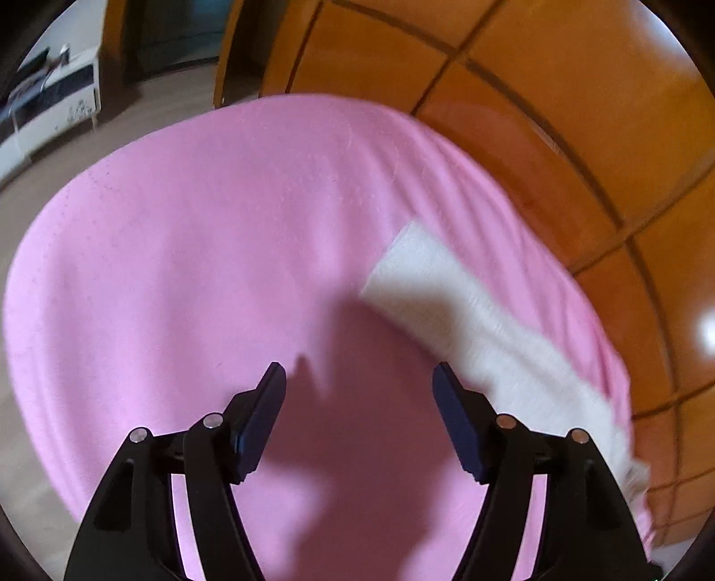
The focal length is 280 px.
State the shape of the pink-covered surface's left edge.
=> Rounded, curved outward
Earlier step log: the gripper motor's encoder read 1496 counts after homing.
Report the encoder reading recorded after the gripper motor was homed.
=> 1496 counts
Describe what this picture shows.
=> A black two-fingered gripper is held over a rounded surface covered in pink fabric, with a strip of white cloth lying on it and glossy brown panels behind.
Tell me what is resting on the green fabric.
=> The fabric is pink, not green, and a strip of white cloth is lying on it.
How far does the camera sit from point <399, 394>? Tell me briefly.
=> 146 mm from the camera.
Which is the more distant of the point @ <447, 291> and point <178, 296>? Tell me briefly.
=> The point @ <447, 291> is further.
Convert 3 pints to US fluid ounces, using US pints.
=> 48 US fluid ounces
